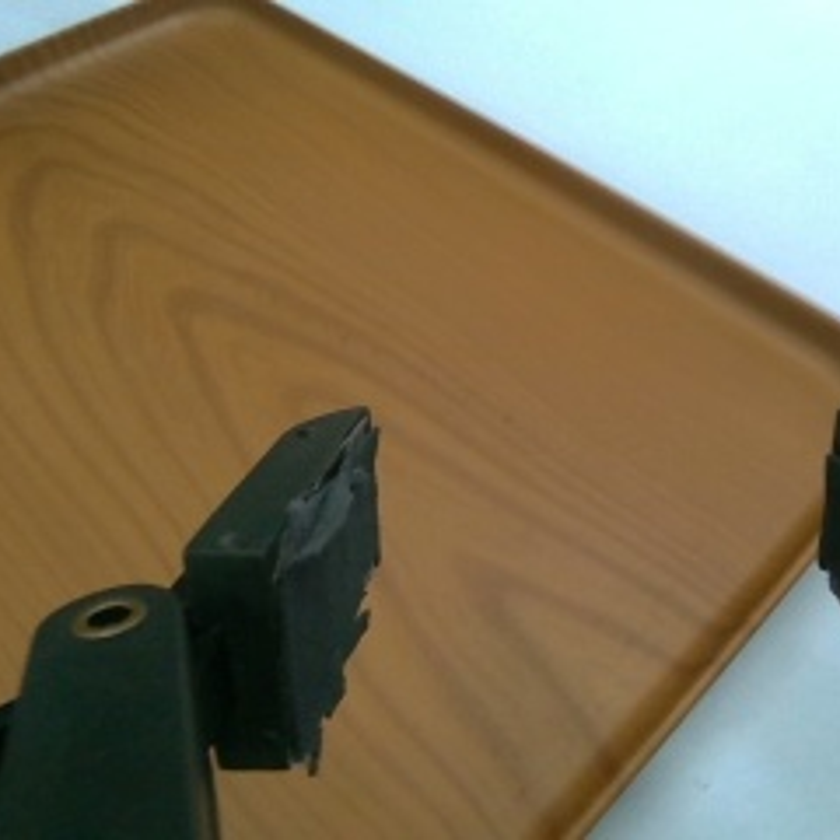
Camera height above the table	180mm
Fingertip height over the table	85mm
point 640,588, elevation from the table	0mm
